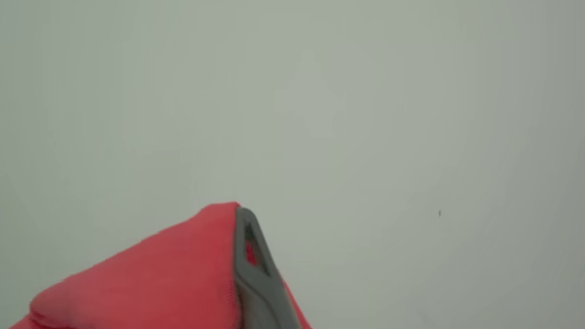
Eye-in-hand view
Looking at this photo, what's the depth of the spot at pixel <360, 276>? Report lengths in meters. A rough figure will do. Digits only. 0.58
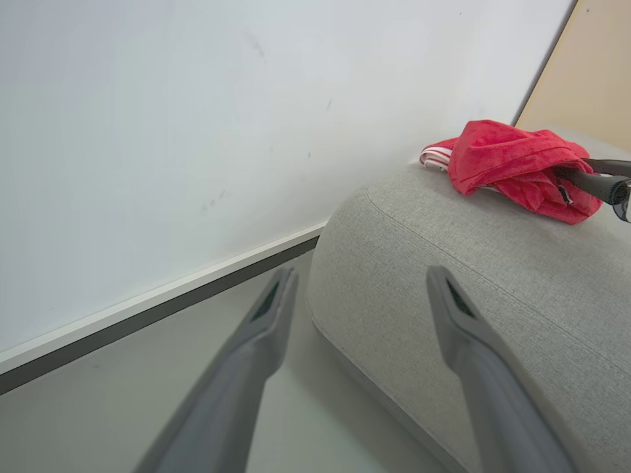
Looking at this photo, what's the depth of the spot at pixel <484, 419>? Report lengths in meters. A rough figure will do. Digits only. 0.06
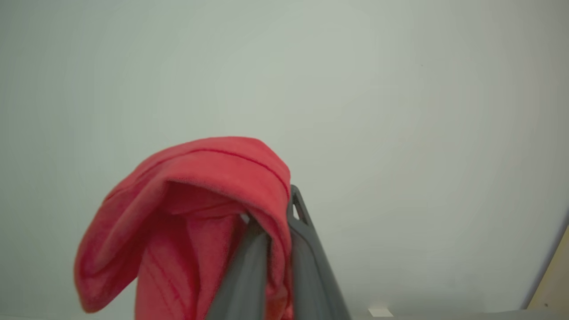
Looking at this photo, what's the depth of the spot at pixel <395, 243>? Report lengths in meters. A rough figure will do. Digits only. 0.66
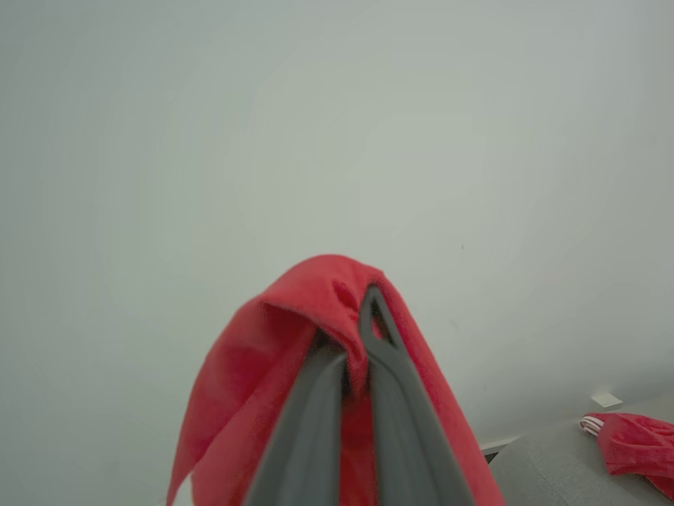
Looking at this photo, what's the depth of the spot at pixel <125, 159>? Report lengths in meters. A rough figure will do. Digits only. 0.46
